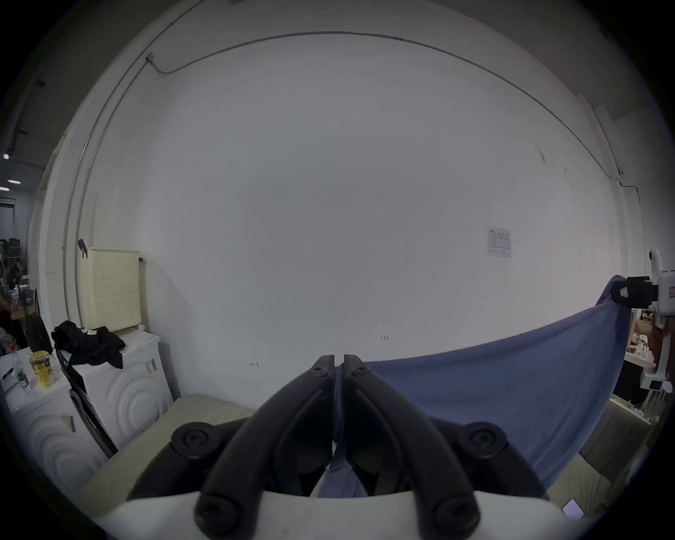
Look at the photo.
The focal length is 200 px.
Question: Roughly how far is point [172, 240] from point [486, 317] in the actual scene?
Answer: 71.1 inches.

Question: What depth does the camera see point [458, 147] at?
Answer: 33.2 inches.

Question: I'm wondering how far point [458, 147] is from point [438, 278].
Answer: 29.8 inches.

Question: What's the range from the camera to point [438, 278]?
Answer: 34.5 inches.

